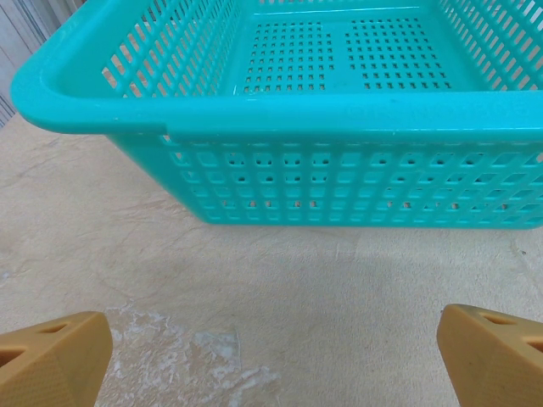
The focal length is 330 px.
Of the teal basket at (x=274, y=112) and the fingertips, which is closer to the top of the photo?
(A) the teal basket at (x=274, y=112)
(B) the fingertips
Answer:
(A)
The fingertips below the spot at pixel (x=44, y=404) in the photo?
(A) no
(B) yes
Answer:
(A)
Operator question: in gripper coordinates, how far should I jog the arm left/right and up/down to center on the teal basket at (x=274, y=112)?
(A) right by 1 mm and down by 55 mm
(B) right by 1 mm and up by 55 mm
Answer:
(B)
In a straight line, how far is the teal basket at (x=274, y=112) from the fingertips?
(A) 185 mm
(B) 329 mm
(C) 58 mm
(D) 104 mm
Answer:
(C)
